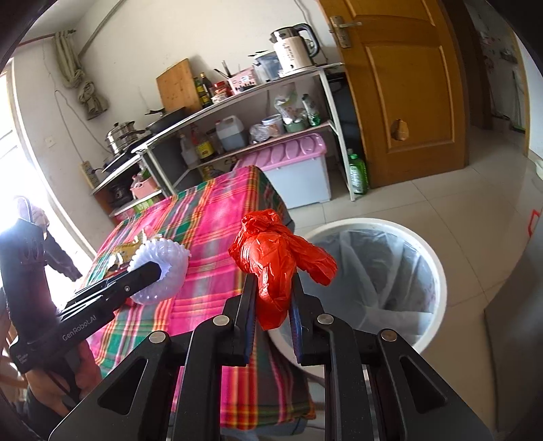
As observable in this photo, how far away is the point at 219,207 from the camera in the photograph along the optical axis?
42.4 centimetres

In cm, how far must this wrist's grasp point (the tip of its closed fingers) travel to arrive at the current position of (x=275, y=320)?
3.0

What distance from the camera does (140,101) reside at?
1.16 m

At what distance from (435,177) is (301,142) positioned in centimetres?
87.3

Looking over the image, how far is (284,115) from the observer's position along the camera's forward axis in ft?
3.45

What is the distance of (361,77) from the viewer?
2.362 ft

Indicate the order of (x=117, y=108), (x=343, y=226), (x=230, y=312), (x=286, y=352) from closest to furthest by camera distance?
1. (x=230, y=312)
2. (x=286, y=352)
3. (x=343, y=226)
4. (x=117, y=108)

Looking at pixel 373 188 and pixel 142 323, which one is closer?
pixel 142 323

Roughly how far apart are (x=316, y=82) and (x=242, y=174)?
980 millimetres

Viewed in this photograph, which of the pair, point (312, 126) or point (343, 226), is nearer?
point (343, 226)

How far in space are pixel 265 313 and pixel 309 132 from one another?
126.9 centimetres

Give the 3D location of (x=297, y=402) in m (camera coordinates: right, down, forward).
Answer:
(0.032, 0.207, 0.183)

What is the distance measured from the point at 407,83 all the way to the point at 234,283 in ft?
3.81

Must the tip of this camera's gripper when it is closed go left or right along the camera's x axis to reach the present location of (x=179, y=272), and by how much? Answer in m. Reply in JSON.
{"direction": "left", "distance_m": 0.084}

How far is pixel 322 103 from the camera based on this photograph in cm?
110.0

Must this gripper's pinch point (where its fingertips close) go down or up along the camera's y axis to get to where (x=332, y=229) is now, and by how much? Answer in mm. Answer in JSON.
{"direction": "up", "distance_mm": 35}

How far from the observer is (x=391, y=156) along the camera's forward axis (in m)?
0.95

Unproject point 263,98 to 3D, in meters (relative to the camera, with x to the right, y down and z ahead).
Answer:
(-0.043, -0.836, 1.160)

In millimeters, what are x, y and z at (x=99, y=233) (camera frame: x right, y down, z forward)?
(-1312, 37, 1212)

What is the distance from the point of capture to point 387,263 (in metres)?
0.31

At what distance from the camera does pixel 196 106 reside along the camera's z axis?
43.68 inches

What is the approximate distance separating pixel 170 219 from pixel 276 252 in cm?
44.8

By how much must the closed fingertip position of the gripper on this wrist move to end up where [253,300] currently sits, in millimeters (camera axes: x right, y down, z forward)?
(-9, -3, -37)

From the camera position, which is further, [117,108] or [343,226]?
[117,108]

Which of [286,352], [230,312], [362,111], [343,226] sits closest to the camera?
[230,312]

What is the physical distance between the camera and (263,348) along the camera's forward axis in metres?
0.20

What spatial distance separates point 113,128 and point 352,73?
1.47 m
